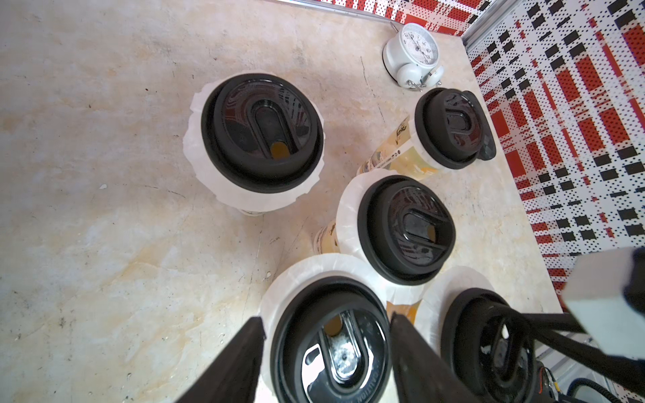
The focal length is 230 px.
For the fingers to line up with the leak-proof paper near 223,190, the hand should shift 2.8 inches to the left.
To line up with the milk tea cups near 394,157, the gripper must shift right.
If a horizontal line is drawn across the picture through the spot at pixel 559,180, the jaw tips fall below it.
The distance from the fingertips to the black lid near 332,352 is 2.4 inches.
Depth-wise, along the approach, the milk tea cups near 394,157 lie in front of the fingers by 8.6 inches.
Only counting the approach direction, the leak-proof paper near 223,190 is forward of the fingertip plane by 3.3 inches.
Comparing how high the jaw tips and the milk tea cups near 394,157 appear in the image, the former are lower.
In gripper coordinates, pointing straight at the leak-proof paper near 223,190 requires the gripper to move up.
